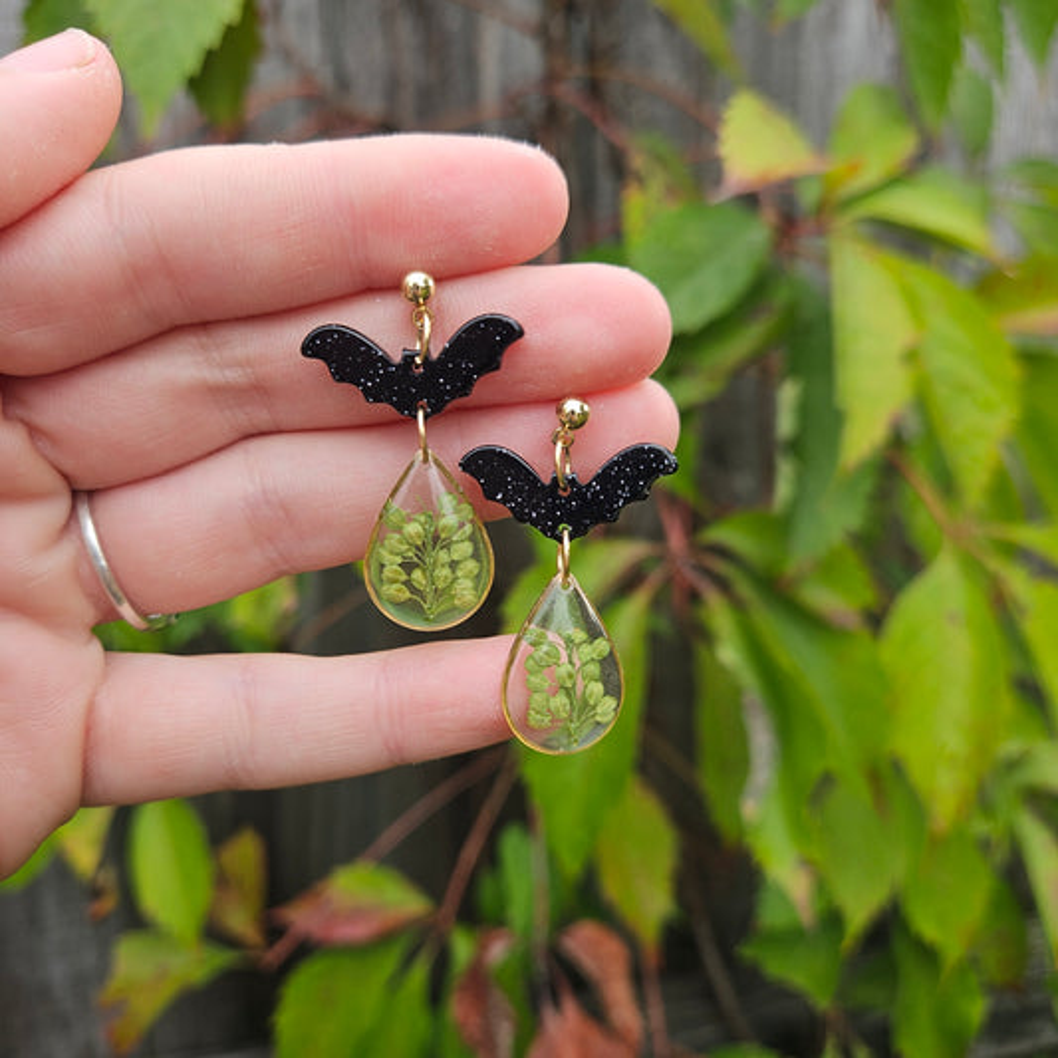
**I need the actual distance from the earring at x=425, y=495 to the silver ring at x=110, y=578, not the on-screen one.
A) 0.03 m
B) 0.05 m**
B

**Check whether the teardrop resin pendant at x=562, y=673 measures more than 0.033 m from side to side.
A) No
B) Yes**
A

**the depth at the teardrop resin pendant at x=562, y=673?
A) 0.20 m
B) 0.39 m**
A

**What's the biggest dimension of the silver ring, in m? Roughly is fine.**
0.02 m.

